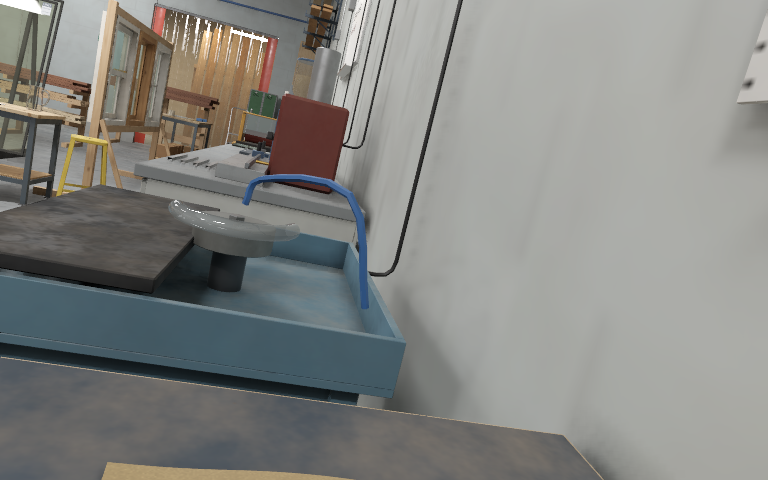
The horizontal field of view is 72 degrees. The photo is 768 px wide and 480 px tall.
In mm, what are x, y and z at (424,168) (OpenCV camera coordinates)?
(96, -169, 1263)

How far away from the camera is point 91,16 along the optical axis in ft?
37.829

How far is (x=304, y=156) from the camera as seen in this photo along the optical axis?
205.4 centimetres

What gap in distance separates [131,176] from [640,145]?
300.56 inches

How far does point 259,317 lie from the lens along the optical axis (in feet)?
2.155

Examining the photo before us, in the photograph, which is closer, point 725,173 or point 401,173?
point 725,173

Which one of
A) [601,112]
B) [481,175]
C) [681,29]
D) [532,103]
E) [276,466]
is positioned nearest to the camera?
[276,466]

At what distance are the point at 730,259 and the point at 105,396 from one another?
1.484 ft

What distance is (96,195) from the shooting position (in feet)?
3.419

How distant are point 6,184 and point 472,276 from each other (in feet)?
18.421

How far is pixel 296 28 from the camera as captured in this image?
1226.0 centimetres

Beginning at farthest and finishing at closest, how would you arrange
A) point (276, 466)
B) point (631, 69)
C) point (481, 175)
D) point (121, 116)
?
1. point (121, 116)
2. point (481, 175)
3. point (631, 69)
4. point (276, 466)

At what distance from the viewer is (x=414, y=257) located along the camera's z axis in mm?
1192

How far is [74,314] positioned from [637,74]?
66.4 cm

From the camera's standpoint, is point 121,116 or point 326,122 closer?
point 326,122

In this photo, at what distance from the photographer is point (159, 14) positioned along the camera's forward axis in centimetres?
1180.4

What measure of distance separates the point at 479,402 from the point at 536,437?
26.0cm

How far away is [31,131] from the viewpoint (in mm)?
4311

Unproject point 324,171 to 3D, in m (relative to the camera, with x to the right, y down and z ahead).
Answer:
(-0.232, -0.267, 2.078)

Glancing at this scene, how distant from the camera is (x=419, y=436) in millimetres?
424

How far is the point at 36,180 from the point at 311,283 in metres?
4.464

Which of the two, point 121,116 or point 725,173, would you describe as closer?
point 725,173

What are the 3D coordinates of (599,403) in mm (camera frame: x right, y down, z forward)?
(196, 149, 485)
